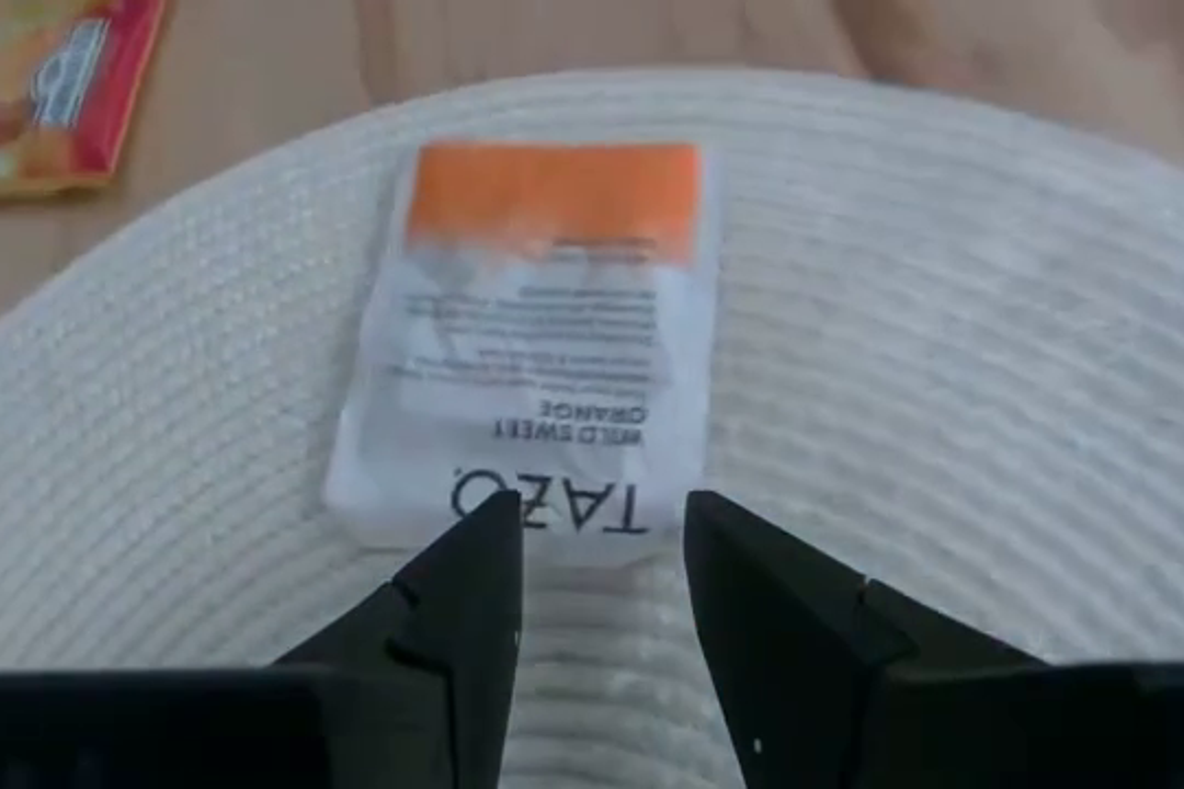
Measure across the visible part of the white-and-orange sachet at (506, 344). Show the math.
Real size ~ 7.0 cm
Edges: (357, 334), (711, 359)
Apparent size = sqrt((711 - 357)**2 + (359 - 334)**2) = 355 px
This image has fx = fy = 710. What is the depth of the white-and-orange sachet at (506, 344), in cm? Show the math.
Distance from the camera = focal length * real size / apparent size = 710 * 7.0 / 355 = 14.0 cm
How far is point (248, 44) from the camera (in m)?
0.18
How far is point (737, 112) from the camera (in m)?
0.14
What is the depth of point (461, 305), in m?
0.14
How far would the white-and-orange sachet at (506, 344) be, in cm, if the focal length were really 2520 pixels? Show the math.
Distance from the camera = focal length * real size / apparent size = 2520 * 7.0 / 355 = 49.7 cm
